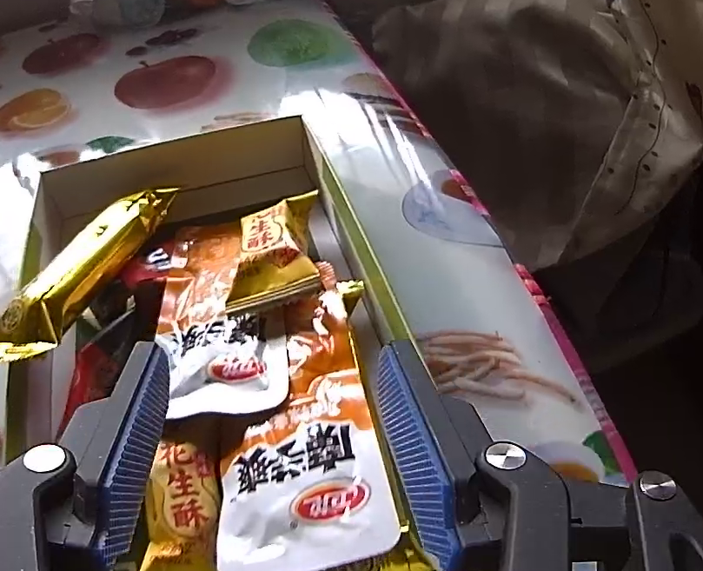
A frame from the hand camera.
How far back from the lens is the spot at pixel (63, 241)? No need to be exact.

It's about 258 mm away.

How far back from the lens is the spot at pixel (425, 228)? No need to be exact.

It's about 266 mm away.

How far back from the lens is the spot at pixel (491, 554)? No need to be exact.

It's about 72 mm away.

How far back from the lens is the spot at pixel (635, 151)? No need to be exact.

It's about 489 mm away.

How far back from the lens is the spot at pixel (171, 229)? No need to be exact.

It's about 263 mm away.

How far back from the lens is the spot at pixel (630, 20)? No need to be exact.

It's about 428 mm away.

